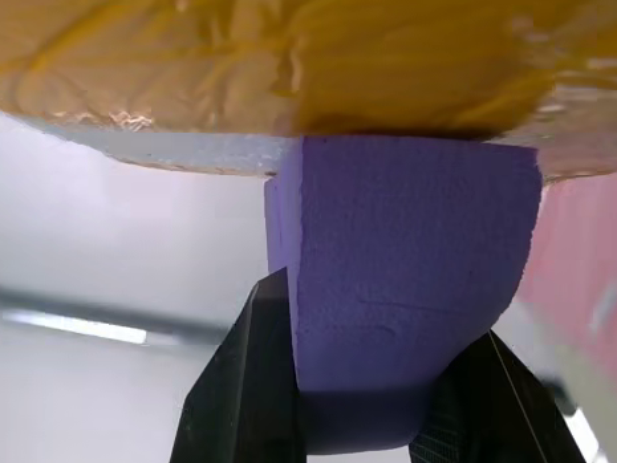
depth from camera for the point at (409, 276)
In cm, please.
5.8
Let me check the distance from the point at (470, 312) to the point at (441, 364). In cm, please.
0.9
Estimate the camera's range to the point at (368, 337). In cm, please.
6.2
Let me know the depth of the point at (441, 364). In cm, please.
6.6
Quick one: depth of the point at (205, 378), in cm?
6.6
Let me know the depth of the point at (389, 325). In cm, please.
6.1
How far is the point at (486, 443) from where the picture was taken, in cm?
6.2
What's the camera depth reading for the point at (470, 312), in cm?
6.1
